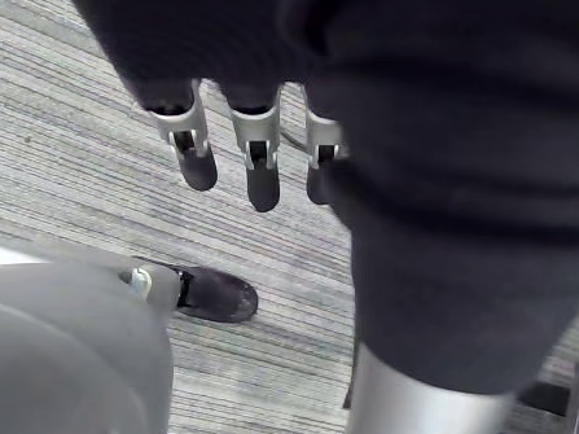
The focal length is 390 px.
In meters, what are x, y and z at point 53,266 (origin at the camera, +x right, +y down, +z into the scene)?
(-0.124, 0.027, 0.212)

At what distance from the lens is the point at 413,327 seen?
0.211 ft

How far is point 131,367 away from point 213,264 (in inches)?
14.15

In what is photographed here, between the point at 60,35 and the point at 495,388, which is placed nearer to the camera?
the point at 495,388

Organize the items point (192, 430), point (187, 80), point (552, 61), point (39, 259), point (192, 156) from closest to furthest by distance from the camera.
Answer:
point (552, 61)
point (187, 80)
point (192, 156)
point (39, 259)
point (192, 430)

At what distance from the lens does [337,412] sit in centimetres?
52.9

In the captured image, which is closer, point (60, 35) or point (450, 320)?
point (450, 320)

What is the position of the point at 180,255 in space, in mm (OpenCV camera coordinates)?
(-138, 51, 507)

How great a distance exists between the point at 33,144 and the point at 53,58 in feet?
0.359

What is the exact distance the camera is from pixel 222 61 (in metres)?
0.088

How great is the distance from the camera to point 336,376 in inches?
21.08

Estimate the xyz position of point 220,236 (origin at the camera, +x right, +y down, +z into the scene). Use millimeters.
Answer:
(-90, 27, 523)

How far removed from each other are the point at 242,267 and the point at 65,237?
8.39 inches

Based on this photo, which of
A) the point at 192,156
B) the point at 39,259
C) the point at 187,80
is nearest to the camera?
the point at 187,80

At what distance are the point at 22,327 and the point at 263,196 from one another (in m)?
0.117

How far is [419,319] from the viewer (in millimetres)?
64

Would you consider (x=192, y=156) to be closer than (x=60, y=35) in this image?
Yes

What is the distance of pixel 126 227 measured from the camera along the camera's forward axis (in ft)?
1.630

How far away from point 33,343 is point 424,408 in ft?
0.352

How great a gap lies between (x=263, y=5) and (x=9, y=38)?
1.873 feet

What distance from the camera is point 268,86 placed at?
93 millimetres

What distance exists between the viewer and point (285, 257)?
21.28 inches

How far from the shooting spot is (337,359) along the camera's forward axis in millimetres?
539
